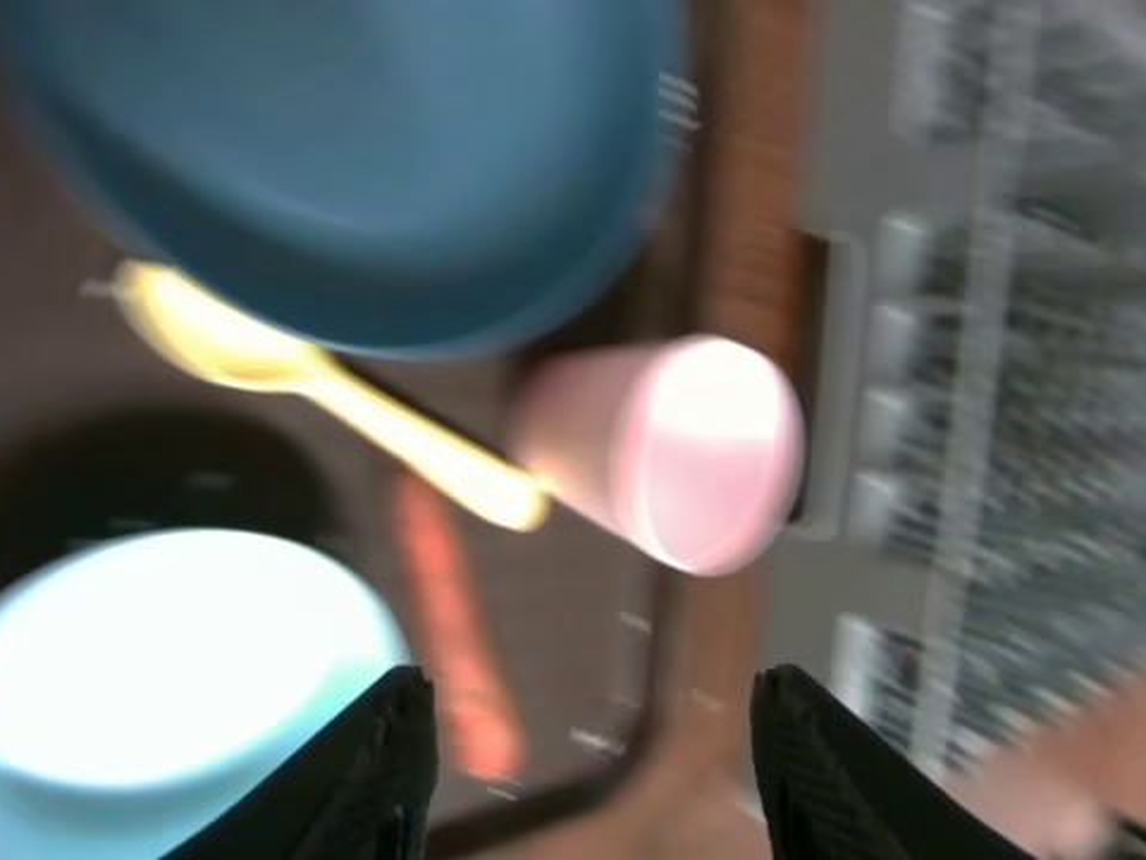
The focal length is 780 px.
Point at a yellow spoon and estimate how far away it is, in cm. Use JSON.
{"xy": [218, 345], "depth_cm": 23.0}
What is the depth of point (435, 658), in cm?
28.0
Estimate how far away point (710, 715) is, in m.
0.408
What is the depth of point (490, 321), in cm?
24.8
